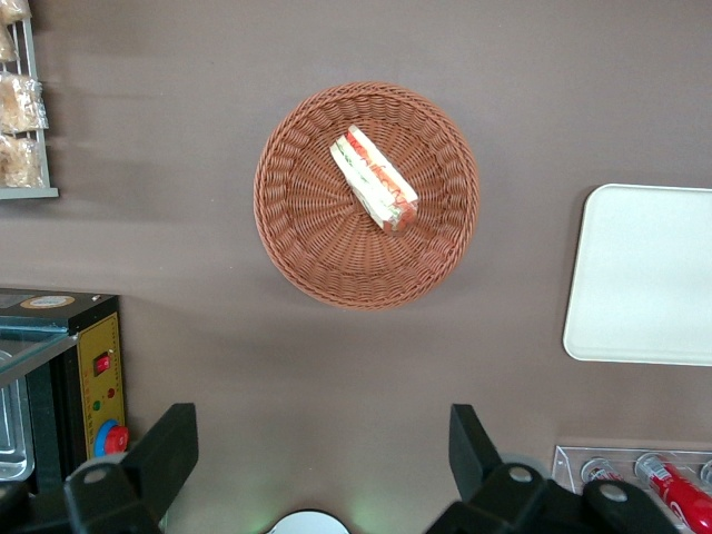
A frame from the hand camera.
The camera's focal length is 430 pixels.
Prompt: Who's farther from the camera here, the sandwich or the basket?
Response: basket

Prompt: will need to grip the basket, how wide is it
[centimetres] No need to be exact. Just the number.
Response: 29

